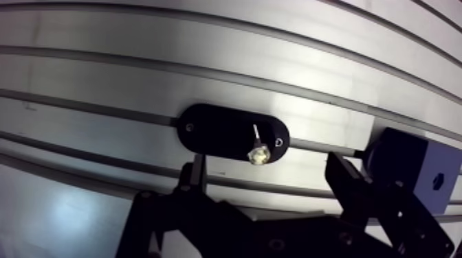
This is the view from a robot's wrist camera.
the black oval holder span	11 cm.
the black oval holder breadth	4 cm.
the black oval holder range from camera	23 cm.
